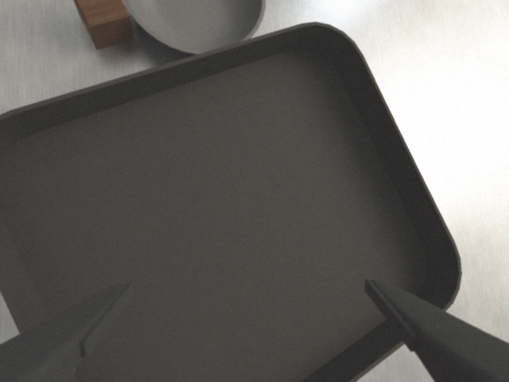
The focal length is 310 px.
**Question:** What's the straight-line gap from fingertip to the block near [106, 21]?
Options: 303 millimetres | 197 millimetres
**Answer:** 197 millimetres

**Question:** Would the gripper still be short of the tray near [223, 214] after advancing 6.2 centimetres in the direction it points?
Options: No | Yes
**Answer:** Yes

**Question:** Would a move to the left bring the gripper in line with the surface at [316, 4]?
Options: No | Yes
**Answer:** No

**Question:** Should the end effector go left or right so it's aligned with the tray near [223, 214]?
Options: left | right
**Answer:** left

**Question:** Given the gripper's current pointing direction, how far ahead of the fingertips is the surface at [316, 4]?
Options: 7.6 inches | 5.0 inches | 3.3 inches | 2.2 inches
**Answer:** 7.6 inches

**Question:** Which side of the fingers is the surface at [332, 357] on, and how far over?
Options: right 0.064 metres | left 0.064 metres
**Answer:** right 0.064 metres

